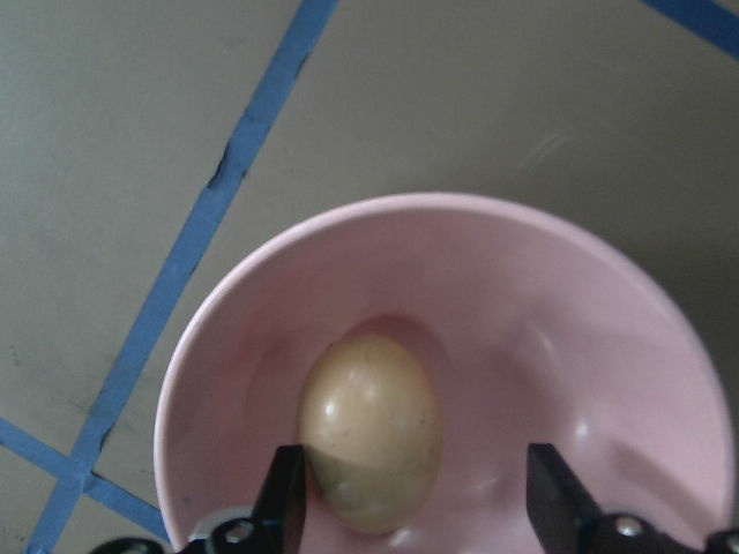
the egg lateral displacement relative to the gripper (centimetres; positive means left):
+1.4
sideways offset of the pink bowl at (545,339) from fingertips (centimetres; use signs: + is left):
-3.9
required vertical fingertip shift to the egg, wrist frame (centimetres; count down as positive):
-2.2
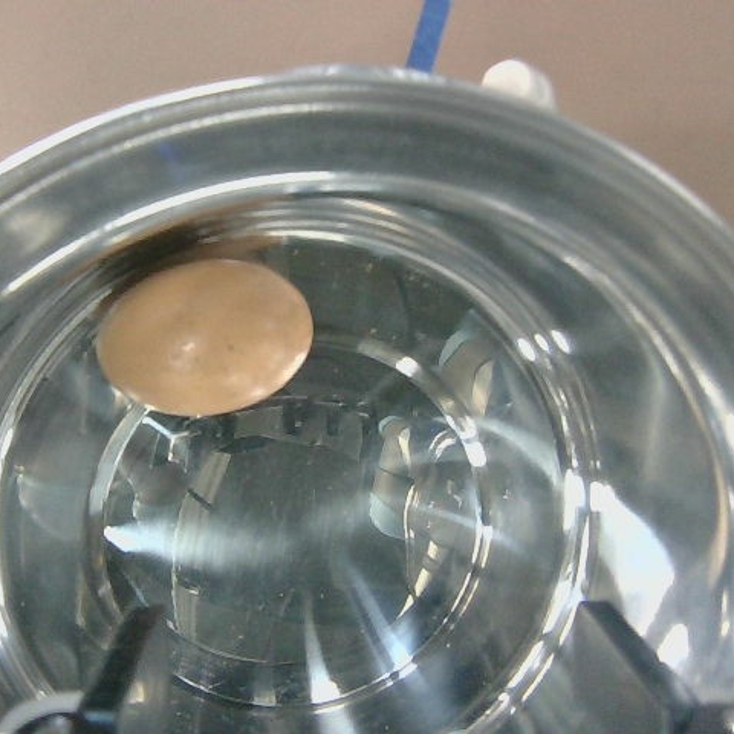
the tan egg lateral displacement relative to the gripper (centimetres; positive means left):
+4.0
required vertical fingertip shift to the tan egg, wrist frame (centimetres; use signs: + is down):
-6.3
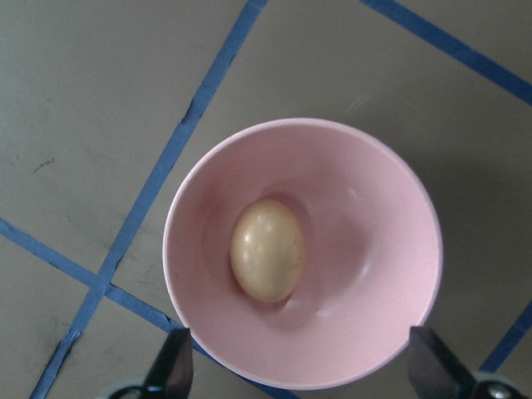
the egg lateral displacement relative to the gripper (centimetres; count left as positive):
+1.3
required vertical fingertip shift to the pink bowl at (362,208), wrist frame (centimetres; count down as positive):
-4.7
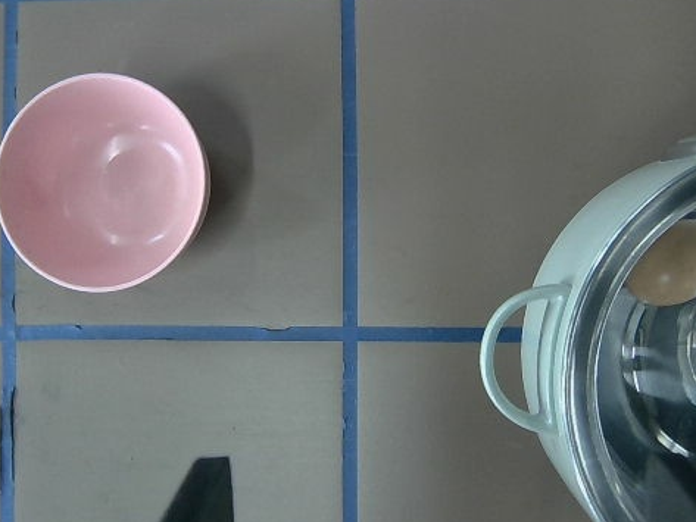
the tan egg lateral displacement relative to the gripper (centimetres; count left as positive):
-15.5
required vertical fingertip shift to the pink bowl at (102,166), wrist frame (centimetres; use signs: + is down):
-6.6
